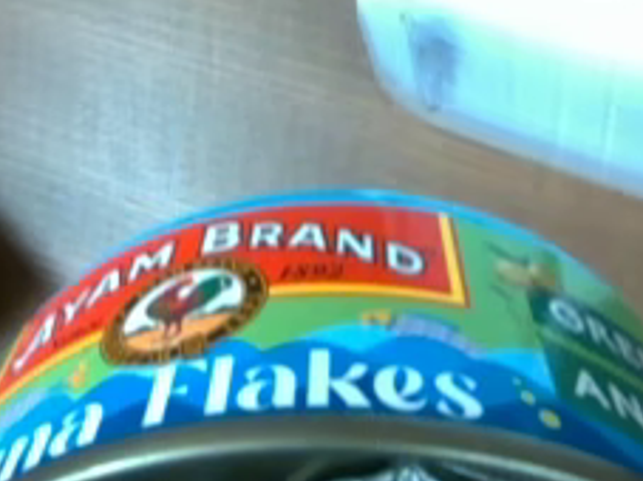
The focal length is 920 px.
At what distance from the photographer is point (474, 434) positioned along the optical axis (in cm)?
6.2

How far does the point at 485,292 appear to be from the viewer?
0.076 m

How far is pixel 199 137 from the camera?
247mm

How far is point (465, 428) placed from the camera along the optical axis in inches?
2.42

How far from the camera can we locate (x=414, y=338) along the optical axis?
68 mm

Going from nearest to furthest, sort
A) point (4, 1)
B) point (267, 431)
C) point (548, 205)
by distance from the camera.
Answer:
point (267, 431) < point (548, 205) < point (4, 1)

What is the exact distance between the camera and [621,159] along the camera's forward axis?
196 mm

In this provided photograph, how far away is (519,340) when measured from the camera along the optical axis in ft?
0.233

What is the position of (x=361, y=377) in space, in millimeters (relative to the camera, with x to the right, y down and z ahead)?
(3, 9, 64)

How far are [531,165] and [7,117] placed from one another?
150 mm

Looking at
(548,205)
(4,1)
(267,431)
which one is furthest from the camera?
(4,1)

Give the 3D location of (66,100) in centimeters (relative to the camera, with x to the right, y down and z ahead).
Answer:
(-7.2, -4.0, 26.2)

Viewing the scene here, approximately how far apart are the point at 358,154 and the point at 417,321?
165 millimetres

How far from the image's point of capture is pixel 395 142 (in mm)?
231

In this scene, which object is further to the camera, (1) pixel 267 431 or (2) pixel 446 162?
(2) pixel 446 162

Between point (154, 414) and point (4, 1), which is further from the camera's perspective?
point (4, 1)

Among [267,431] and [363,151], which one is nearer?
[267,431]

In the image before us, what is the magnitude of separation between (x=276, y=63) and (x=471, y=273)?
17.6cm

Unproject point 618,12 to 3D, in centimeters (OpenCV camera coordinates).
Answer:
(5.3, -4.0, 15.9)

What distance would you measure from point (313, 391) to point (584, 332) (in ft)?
0.087

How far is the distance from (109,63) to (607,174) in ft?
0.461

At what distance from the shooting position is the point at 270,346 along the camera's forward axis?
2.63 inches
